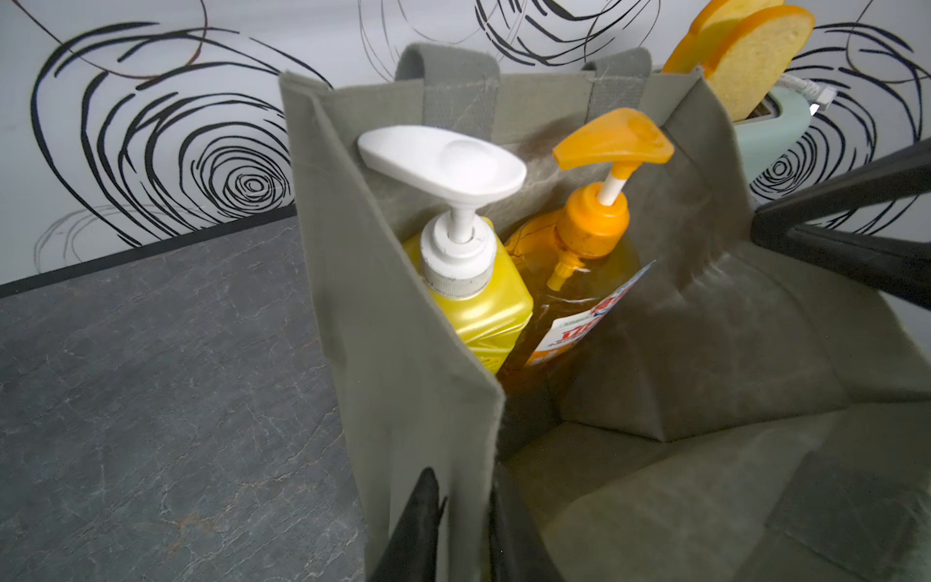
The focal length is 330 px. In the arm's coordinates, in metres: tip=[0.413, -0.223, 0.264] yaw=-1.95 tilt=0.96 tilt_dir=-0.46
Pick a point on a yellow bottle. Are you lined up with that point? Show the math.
Yellow bottle: at (577, 261)
Spot straight below the gripper: (462, 478)
Gap right in the image ≈ 0.072 m
Gap up in the image ≈ 0.103 m
Image right, in the arm's axes = (cos(yaw), sin(yaw)) = (cos(-1.95), sin(-1.95)) = (-0.370, -0.929)
Image up, in the arm's axes = (-sin(yaw), cos(yaw)) = (0.929, -0.370)
Move = gap right × image right + gap up × image up = 0.072 × (-0.370, -0.929) + 0.103 × (0.929, -0.370) = (0.069, -0.105) m
Goal = tip + move = (0.413, -0.223) + (0.069, -0.105) = (0.482, -0.328) m
Length of the move = √(0.069² + (-0.105)²) = 0.126 m
Lined up (within 0.02 m)? 0.126 ≥ 0.02, so no
